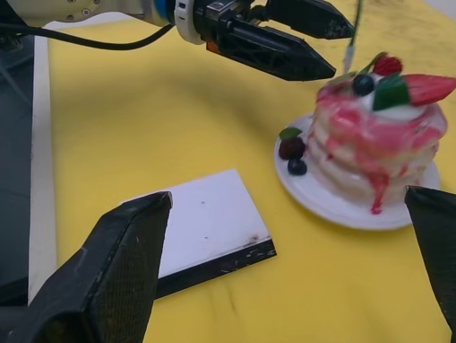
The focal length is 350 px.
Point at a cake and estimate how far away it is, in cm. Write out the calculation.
Pixel: (378, 128)
Endpoints: (351, 200), (400, 61)
Size in pixels = sqrt((400 - 351)^2 + (200 - 61)^2) = 147 px
Actual size: about 9.4 cm
Depth = focal length * actual size / size in pixels = 350 * 9.4 / 147 = 22.4 cm
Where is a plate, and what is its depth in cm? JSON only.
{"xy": [324, 203], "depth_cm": 23.6}
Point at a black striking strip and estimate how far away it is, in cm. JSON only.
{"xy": [197, 275], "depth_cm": 20.7}
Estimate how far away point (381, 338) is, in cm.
19.1
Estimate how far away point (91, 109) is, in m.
0.318
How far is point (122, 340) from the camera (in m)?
0.068
